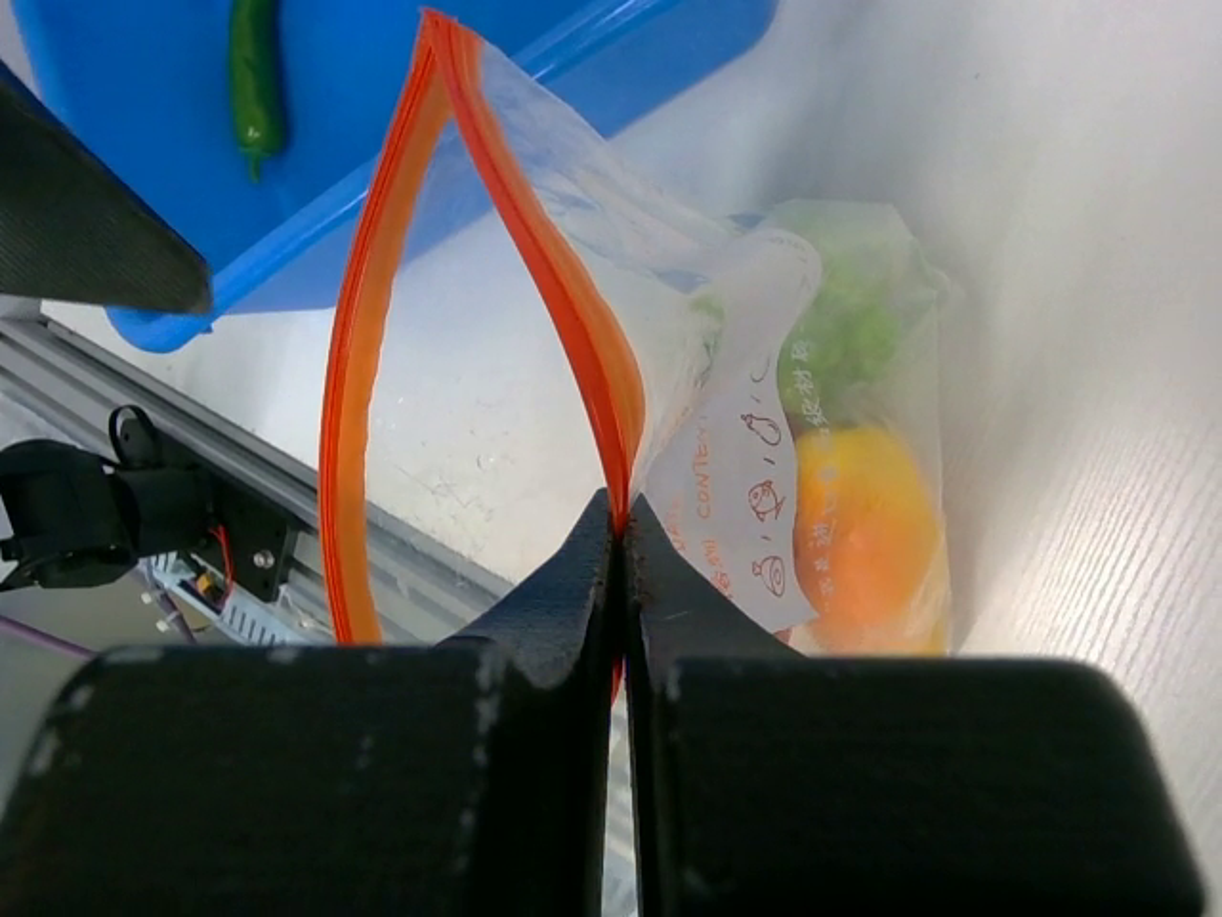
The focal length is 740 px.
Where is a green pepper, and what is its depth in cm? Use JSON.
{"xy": [256, 96], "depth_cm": 44.2}
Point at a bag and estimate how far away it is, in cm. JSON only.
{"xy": [825, 459], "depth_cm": 29.7}
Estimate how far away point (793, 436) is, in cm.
29.5
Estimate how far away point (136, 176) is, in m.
0.406
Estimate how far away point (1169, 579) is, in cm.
29.3
